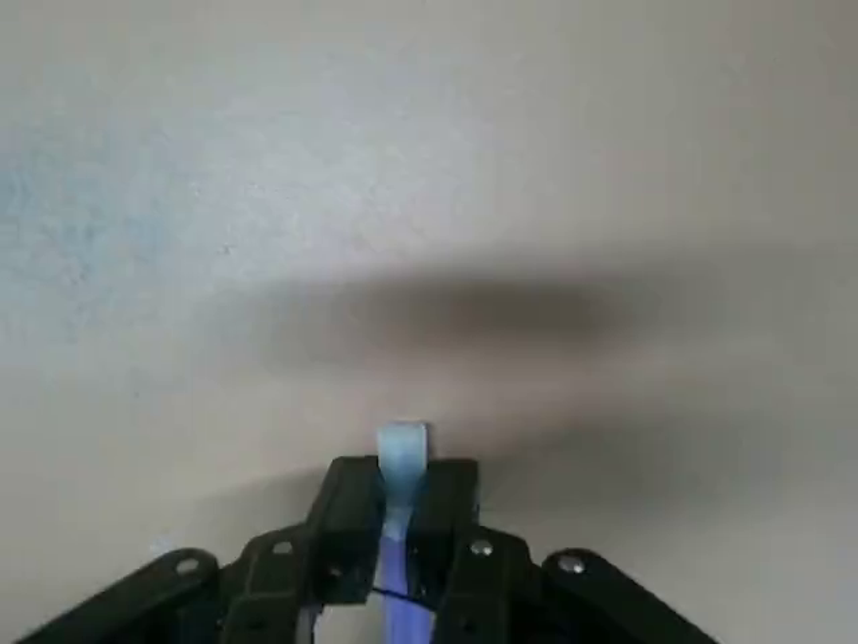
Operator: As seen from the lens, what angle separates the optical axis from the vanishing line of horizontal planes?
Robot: approximately 83°
